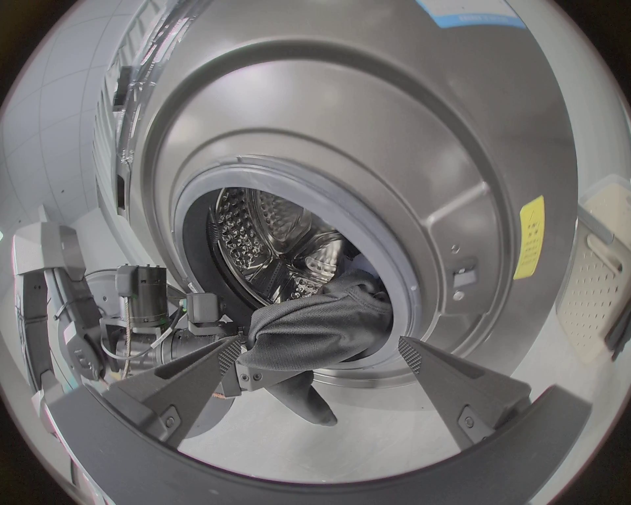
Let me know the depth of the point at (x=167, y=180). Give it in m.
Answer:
Its depth is about 0.147 meters.
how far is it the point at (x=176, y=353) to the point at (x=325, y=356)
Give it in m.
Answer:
Approximately 0.147 meters.
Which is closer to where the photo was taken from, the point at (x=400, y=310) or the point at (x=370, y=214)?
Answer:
The point at (x=370, y=214) is closer.
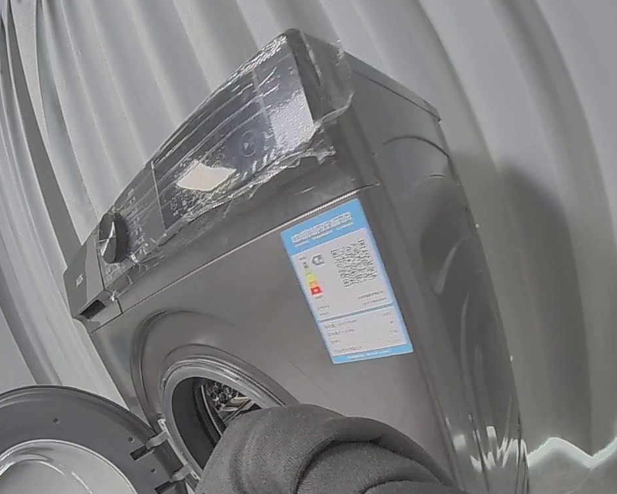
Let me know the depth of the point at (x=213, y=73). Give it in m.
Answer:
Its depth is about 0.922 meters.
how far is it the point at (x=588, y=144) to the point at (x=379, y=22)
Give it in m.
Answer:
Approximately 0.485 meters.
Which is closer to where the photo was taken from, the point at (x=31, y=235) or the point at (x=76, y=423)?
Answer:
The point at (x=76, y=423) is closer.
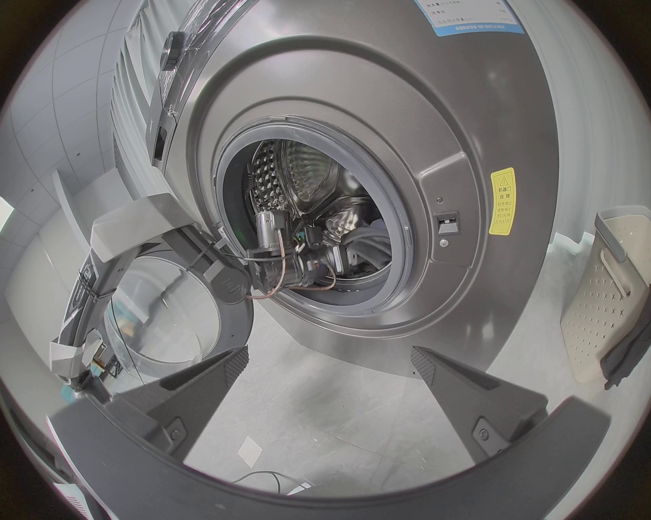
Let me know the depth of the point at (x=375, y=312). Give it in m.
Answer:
Its depth is about 0.265 meters.
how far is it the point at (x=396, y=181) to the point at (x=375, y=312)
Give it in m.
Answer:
Approximately 0.199 meters.
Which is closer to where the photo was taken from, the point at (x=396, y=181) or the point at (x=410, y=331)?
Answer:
The point at (x=396, y=181) is closer.
